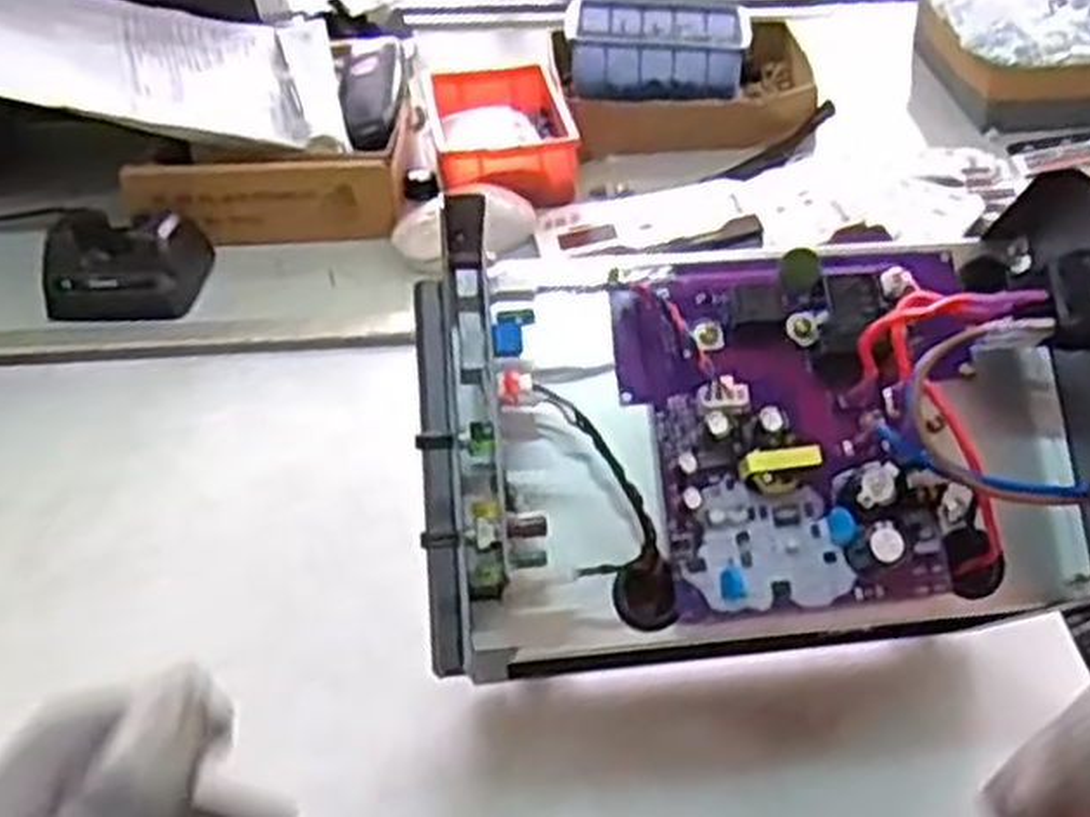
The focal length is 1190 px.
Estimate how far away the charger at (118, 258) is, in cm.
74.2
